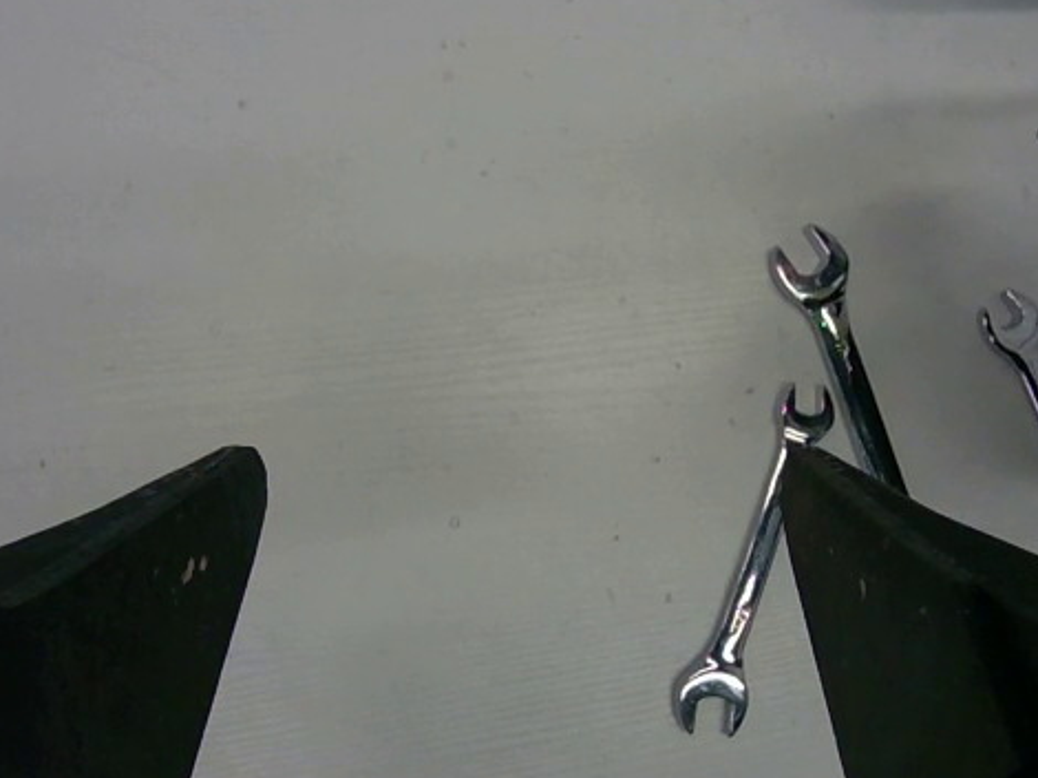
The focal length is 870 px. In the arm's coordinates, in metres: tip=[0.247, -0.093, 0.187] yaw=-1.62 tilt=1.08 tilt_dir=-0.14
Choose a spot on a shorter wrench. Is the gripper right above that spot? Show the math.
Shorter wrench: at (1012, 323)
Where the gripper would land: (459, 502)
Offset right in the picture ~ 0.247 m
Offset up in the picture ~ 0.080 m
Picture right, in the arm's axes = (cos(yaw), sin(yaw)) = (cos(-1.62), sin(-1.62)) = (-0.049, -0.999)
Picture up, in the arm's axes = (-sin(yaw), cos(yaw)) = (0.999, -0.049)
Move = offset right * picture right + offset up * picture up = 0.247 * (-0.049, -0.999) + 0.080 * (0.999, -0.049) = (0.068, -0.251) m
Goal = tip + move = (0.247, -0.093) + (0.068, -0.251) = (0.315, -0.344) m
Length of the move = sqrt(0.068**2 + (-0.251)**2) = 0.260 m
Lined up (within 0.02 m)? 0.260 >= 0.02, so no
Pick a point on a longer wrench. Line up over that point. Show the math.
Longer wrench: at (820, 292)
Where the gripper would land: (459, 502)
Offset right in the picture ~ 0.154 m
Offset up in the picture ~ 0.090 m
Picture right, in the arm's axes = (cos(yaw), sin(yaw)) = (cos(-1.62), sin(-1.62)) = (-0.049, -0.999)
Picture up, in the arm's axes = (-sin(yaw), cos(yaw)) = (0.999, -0.049)
Move = offset right * picture right + offset up * picture up = 0.154 * (-0.049, -0.999) + 0.090 * (0.999, -0.049) = (0.082, -0.158) m
Goal = tip + move = (0.247, -0.093) + (0.082, -0.158) = (0.329, -0.251) m
Length of the move = sqrt(0.082**2 + (-0.158)**2) = 0.178 m
Lined up to begin with (within 0.02 m)? 0.178 >= 0.02, so no
